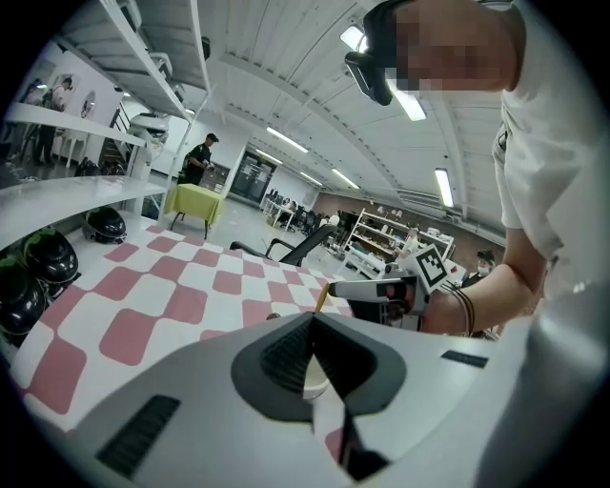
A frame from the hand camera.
Please identify which of pixel column 330, row 213 and pixel column 281, row 130 is nearest the camera. Answer: pixel column 281, row 130
What distance separates pixel column 440, row 266 from the camera? Answer: 0.19 meters
what's the gap in depth from pixel column 184, row 250 to pixel column 329, row 162 Answer: 4.17 meters
Length of the straight line joining pixel column 440, row 266 and pixel column 281, row 130? Answer: 4.74 meters
Which is farther from the spot the photo was taken from, pixel column 369, row 139 or pixel column 298, row 153? Answer: pixel column 298, row 153
